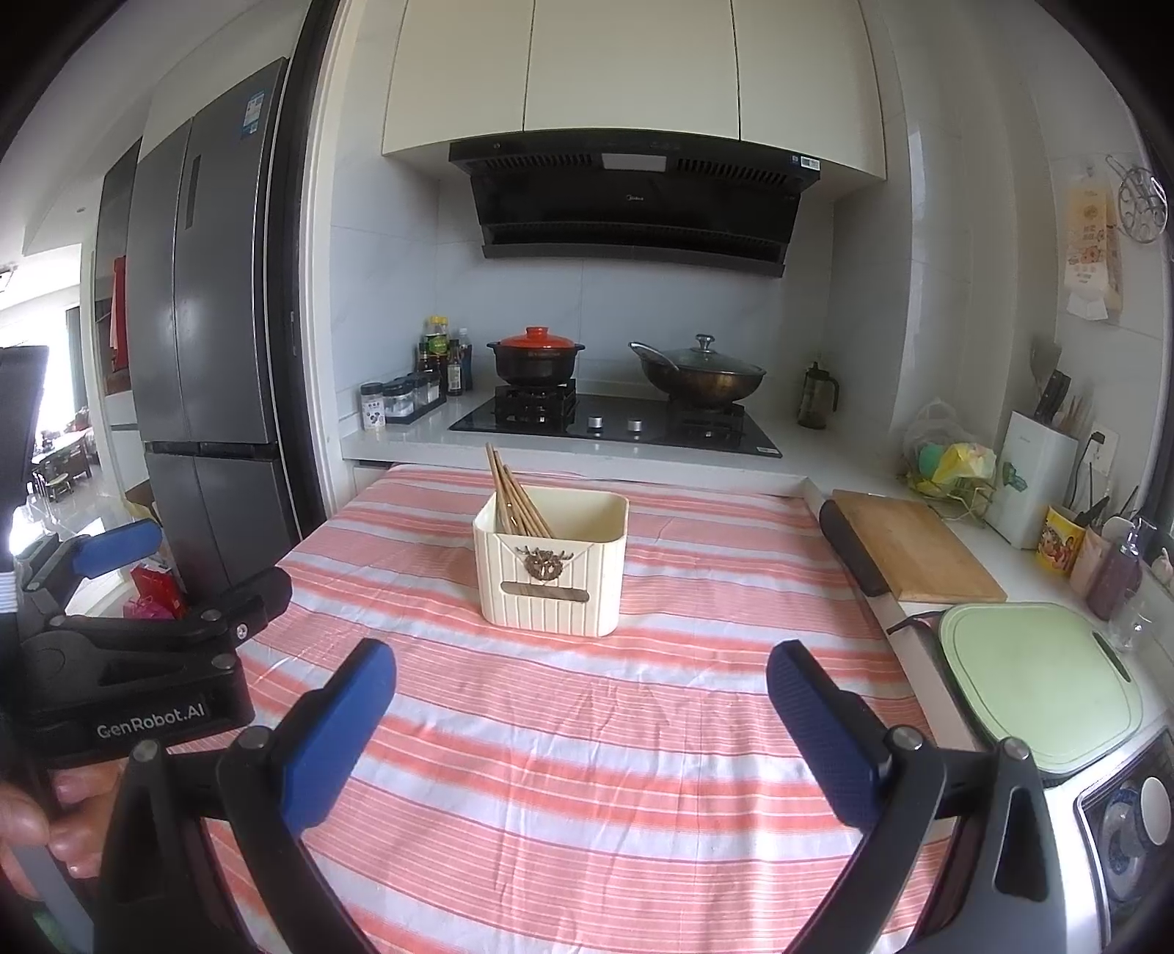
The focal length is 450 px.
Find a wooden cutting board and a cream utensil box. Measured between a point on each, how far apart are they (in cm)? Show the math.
Wooden cutting board: pixel (915, 551), depth ≈ 52.7 cm
Cream utensil box: pixel (560, 584), depth ≈ 46.9 cm
Difference across the image ≈ 51.4 cm
Depth difference = 52.7 - 46.9 = 5.8 cm
Distance = √(difference across the image² + depth difference²) = √(51.4² + 5.8²) = 51.7 cm
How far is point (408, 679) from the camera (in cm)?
42.0
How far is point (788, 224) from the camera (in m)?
0.950
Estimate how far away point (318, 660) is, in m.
0.422
